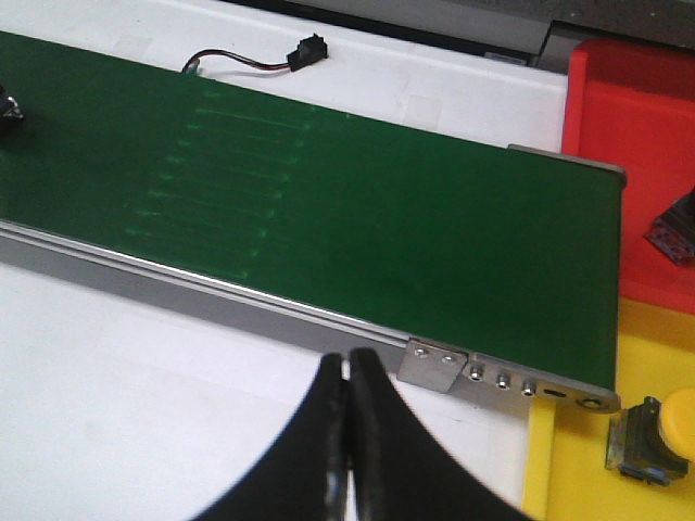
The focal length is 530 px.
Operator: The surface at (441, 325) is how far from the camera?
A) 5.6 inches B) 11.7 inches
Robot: B)
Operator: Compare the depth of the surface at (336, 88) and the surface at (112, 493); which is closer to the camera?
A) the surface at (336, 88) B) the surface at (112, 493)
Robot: B)
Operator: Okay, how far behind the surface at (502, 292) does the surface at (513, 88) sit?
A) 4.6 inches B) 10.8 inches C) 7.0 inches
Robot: C)
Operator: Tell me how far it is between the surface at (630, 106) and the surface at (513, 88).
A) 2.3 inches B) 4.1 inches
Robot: B)
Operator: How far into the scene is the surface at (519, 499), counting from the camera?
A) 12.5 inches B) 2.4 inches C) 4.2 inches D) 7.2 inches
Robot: A)
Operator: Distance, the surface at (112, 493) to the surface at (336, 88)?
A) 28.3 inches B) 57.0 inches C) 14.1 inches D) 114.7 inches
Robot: C)
